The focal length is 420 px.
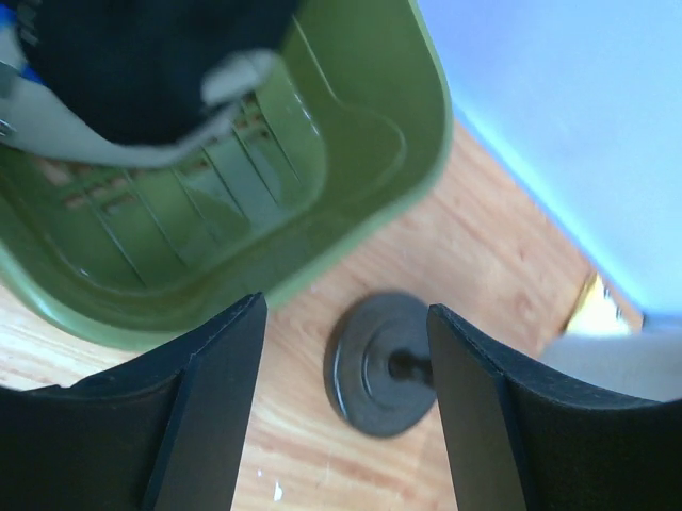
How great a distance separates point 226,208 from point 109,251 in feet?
0.312

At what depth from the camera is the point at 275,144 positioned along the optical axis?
37.9 centimetres

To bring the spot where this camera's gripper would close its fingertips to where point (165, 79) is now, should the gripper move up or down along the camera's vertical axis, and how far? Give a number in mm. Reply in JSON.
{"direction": "up", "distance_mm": 111}

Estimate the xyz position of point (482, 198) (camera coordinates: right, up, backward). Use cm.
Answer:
(18.3, 8.3, -56.5)

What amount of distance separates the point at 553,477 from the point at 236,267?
0.974 feet

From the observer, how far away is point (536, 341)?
616 millimetres

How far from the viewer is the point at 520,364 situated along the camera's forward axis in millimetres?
90

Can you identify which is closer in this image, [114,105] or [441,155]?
[114,105]

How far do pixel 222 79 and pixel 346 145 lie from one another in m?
0.144

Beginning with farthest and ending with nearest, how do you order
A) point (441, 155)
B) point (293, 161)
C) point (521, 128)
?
point (521, 128) → point (293, 161) → point (441, 155)

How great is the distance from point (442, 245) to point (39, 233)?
40.5 cm

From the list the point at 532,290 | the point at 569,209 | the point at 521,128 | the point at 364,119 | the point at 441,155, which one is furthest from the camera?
the point at 569,209

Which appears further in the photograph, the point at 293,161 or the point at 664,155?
the point at 664,155

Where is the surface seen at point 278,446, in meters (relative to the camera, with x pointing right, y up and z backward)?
(-0.064, -0.175, -0.386)

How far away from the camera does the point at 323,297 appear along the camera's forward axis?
16.56 inches

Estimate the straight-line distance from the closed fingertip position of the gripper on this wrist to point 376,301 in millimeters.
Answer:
287

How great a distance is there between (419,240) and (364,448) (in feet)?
0.790

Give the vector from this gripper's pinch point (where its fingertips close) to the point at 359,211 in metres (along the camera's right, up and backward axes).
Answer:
(0.009, 0.051, -0.132)

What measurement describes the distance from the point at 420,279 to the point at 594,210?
0.347 m

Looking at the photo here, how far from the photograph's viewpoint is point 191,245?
33.4cm

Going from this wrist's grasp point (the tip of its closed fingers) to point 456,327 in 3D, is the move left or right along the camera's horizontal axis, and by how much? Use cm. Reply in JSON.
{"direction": "right", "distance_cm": 3.1}

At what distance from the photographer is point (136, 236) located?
1.031 feet

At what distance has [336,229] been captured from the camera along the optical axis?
267 mm

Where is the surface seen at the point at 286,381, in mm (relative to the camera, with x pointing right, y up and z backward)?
(-58, -116, -394)

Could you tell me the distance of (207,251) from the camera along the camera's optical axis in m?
0.340

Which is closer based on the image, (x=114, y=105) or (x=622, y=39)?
(x=114, y=105)

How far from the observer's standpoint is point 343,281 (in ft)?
1.426
